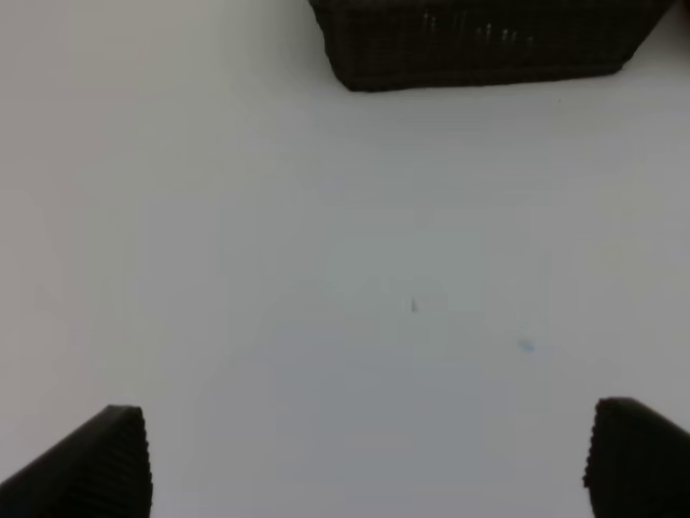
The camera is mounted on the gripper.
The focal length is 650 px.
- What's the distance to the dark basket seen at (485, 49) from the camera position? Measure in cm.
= 48.6
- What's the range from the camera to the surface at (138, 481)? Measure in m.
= 0.112
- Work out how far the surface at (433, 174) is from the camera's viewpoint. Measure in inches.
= 18.8
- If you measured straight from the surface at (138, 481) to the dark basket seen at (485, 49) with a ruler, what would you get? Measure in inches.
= 17.5
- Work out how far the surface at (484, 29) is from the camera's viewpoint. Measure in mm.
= 467
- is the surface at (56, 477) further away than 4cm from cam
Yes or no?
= Yes.
